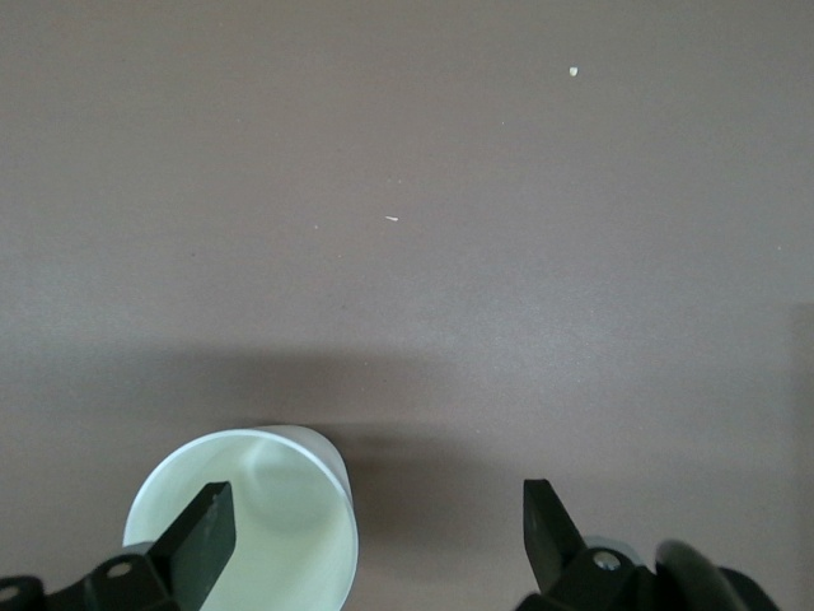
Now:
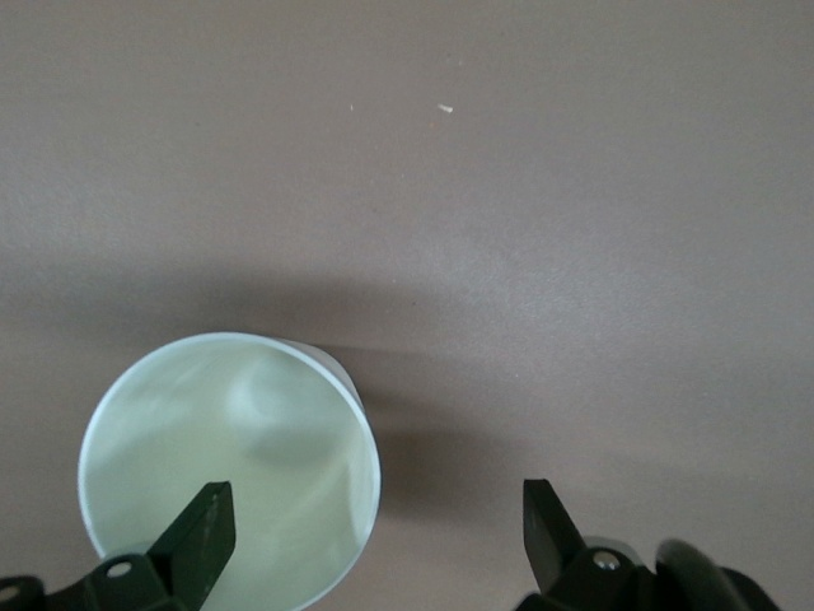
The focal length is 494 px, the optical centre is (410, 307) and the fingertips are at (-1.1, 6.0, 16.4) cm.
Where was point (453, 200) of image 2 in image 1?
[407, 291]
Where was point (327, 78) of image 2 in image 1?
[292, 205]
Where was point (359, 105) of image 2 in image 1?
[321, 223]
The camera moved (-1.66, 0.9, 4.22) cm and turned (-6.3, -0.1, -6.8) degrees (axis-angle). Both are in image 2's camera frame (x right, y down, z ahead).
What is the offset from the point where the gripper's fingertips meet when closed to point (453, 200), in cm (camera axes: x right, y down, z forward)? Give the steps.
Match in image 1: (407, 291)
Lens distortion: small
With the camera's turn undone = (407, 291) rotated by (6.3, 0.1, 6.8) degrees = (413, 236)
Parallax in x = 413 - 453 = -40 px
Pixels from centre = 413 - 410 = 3 px
Depth = (focal length × move right - pixels from centre × move ahead) / parallax = (494 × (-1.66) - 3 × 4.22) / (-40) = (-820.04 - 12.66) / (-40) = -832.7 / (-40) = 20.8 cm
Right of the camera = (x - centre x) × depth / focal length = (453 - 410) × 20.8 / 494 = 1.8 cm
Down from the camera = (y - centre y) × depth / focal length = (200 - 307) × 20.8 / 494 = -4.5 cm
From the fingertips = (right, down, depth) - fingertips = (1.8, -4.5, 20.8) - (-1.1, 6.0, 16.4) = (2.9, -10.5, 4.4) cm
Would closing now pinch that exact spot? no
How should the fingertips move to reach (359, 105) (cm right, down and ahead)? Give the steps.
Match in image 1: (321, 223)
Lens distortion: small
With the camera's turn undone = (321, 223) rotated by (6.3, 0.1, 6.8) degrees = (334, 156)
Parallax in y = 156 - 105 = 51 px
Pixels from centre = 156 - 307 = -151 px
Depth = (focal length × move down - pixels from centre × move ahead) / parallax = (494 × 0.9 - (-151) × 4.22) / 51 = (444.6 - (-637.22)) / 51 = 1081.82 / 51 = 21.2 cm
Right of the camera = (x - centre x) × depth / focal length = (359 - 410) × 21.2 / 494 = -2.2 cm
Down from the camera = (y - centre y) × depth / focal length = (105 - 307) × 21.2 / 494 = -8.7 cm
From the fingertips = (right, down, depth) - fingertips = (-2.2, -8.7, 21.2) - (-1.1, 6.0, 16.4) = (-1.1, -14.7, 4.8) cm
Would closing now pinch that exact spot? no
